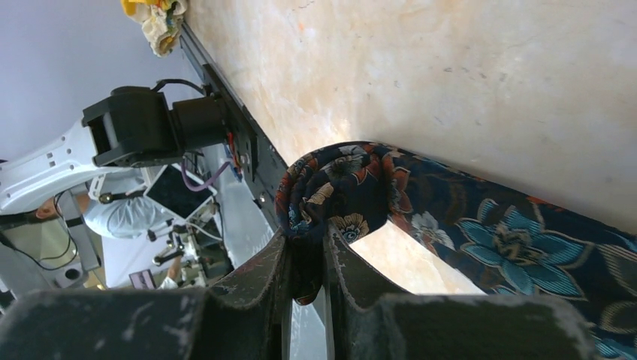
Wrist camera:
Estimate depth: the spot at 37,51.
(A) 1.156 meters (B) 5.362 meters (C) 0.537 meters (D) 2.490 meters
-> (C) 0.537 meters
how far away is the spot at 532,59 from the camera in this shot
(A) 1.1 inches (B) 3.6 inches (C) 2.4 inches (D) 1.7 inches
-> (B) 3.6 inches
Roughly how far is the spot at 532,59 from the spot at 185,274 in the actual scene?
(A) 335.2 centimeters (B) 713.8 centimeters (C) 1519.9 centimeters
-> (A) 335.2 centimeters
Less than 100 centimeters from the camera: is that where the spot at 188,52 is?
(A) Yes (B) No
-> (A) Yes
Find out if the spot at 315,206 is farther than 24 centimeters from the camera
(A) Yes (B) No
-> (B) No
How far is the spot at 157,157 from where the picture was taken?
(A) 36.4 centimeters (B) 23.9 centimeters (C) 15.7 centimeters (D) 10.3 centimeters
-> (A) 36.4 centimeters
